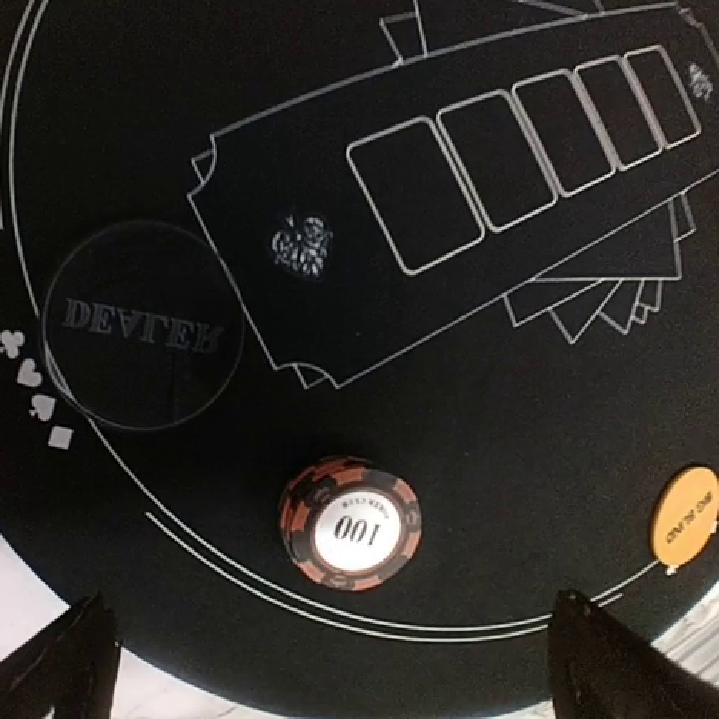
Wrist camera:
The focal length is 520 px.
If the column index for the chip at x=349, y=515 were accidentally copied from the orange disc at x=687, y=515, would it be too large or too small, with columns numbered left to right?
too large

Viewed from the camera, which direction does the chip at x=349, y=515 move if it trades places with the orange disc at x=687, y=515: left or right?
right

